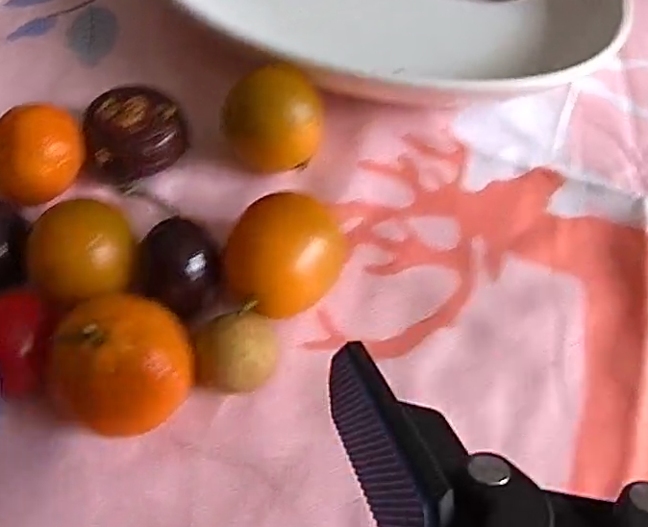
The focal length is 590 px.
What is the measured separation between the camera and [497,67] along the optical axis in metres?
0.251

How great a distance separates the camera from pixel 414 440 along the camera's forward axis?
0.300 ft

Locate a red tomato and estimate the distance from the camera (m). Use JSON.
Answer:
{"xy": [13, 339], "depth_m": 0.152}

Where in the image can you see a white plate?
(369, 56)

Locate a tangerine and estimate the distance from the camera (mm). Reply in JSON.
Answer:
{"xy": [121, 363], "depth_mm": 143}

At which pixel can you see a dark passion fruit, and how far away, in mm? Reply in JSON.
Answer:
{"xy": [136, 135], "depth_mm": 200}

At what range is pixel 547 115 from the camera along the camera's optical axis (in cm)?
24.6

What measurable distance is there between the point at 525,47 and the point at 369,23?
7.7cm

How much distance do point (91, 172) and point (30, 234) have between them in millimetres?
50

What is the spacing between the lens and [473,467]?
8.5 cm

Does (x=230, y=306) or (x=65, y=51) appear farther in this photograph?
(x=65, y=51)

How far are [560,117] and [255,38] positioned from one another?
14.0cm

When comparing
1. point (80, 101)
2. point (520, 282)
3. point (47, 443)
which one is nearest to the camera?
point (47, 443)

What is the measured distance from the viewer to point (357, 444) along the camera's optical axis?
0.359 ft

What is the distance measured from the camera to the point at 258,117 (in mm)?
197

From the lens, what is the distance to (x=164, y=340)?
0.152 metres

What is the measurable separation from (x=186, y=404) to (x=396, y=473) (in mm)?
99

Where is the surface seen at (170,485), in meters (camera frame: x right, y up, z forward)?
(-0.041, -0.065, 0.160)

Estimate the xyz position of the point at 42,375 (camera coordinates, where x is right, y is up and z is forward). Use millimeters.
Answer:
(-80, -34, 156)

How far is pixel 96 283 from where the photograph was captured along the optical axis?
0.164 meters
